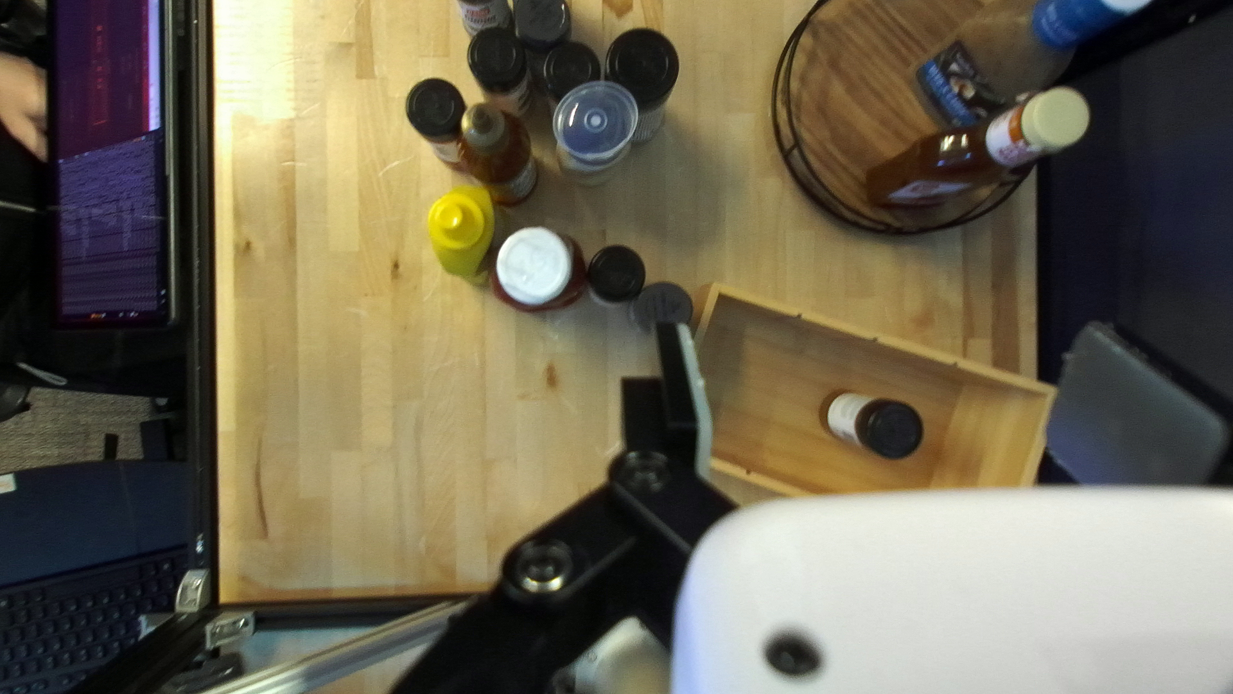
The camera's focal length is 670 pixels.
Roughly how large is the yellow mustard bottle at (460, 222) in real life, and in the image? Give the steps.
Physical span ~ 6.9 cm
Endpoints: (455, 274), (465, 186)
Span in pixels = sqrt((465 - 455)**2 + (274 - 186)**2) = 89 px
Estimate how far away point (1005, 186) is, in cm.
61.5
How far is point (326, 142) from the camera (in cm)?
61.6
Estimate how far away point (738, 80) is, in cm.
62.9
